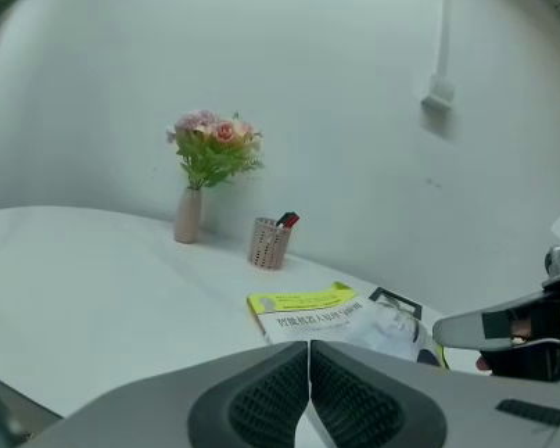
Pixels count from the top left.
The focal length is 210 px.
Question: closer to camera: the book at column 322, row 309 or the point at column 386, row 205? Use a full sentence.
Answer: In the comparison between the book at column 322, row 309 and the point at column 386, row 205, the closer to the camera is the book at column 322, row 309.

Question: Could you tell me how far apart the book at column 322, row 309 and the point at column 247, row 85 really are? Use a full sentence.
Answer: The segment joining the book at column 322, row 309 and the point at column 247, row 85 has a length of 60.1 centimeters.

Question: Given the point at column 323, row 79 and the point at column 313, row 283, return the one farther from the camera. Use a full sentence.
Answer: In this photo, of the point at column 323, row 79 and the point at column 313, row 283, the more distant one is the point at column 323, row 79.

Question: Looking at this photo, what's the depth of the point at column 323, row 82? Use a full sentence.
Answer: Looking through the camera, the point at column 323, row 82 is about 52.6 centimeters away.

